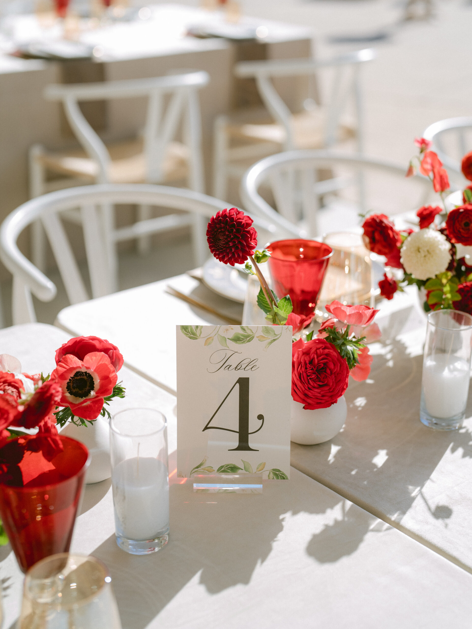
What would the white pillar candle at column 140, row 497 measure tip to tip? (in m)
0.09

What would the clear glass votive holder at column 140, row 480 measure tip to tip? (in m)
0.15

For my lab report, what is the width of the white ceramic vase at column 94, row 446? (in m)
0.07

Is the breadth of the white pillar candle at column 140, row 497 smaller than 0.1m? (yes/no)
Yes.

